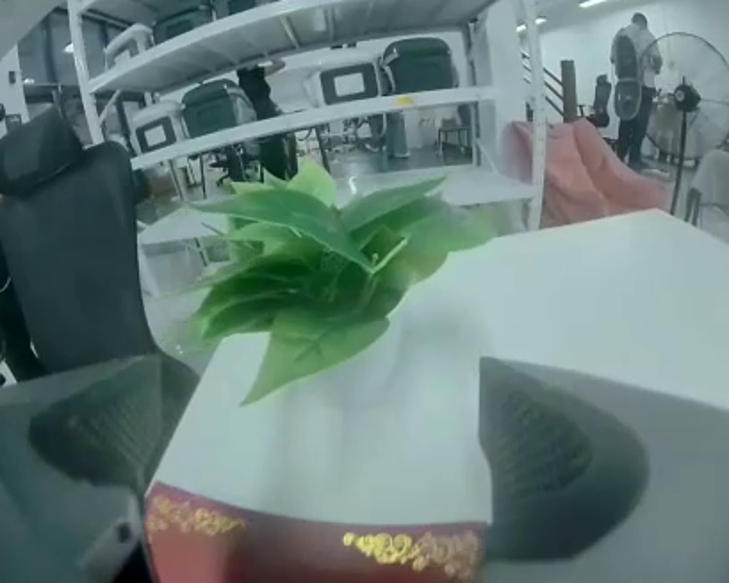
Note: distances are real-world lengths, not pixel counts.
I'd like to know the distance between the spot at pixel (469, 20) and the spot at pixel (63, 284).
193.0 centimetres

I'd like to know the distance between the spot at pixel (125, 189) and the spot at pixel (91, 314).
27.5 centimetres

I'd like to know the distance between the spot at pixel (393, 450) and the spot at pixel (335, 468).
4.0 centimetres

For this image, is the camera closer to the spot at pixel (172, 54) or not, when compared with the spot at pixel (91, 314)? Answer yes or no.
no

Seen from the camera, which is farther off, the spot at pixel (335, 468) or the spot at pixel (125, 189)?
the spot at pixel (125, 189)

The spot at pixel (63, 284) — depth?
34.7 centimetres

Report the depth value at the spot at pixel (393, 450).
18.1 centimetres

